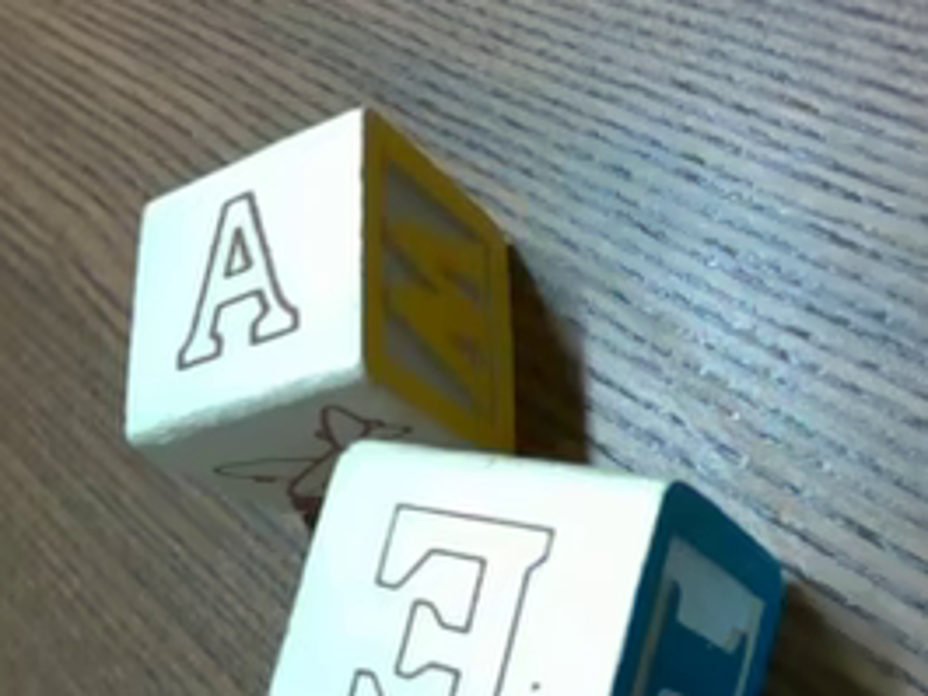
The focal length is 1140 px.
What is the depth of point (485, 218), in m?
0.13
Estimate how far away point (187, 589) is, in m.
0.15
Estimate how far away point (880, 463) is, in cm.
10.2
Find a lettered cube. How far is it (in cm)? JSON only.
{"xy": [316, 337], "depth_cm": 10.5}
